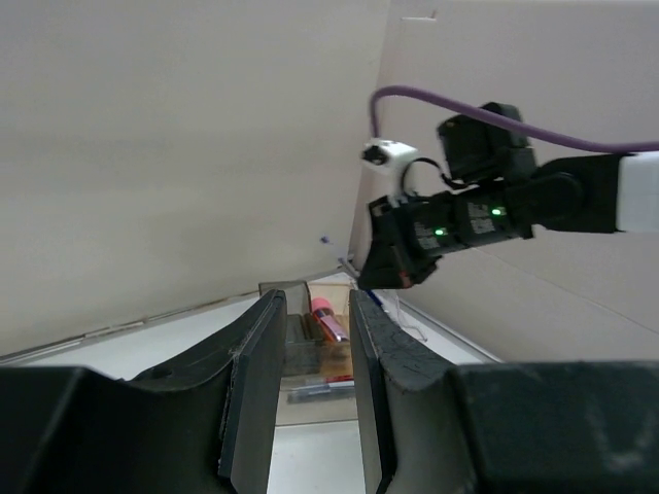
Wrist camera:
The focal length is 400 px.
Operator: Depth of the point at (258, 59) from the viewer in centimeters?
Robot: 60.7 centimeters from the camera.
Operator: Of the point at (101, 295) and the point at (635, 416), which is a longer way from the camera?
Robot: The point at (101, 295).
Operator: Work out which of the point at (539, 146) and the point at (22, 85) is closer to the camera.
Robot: The point at (22, 85) is closer.
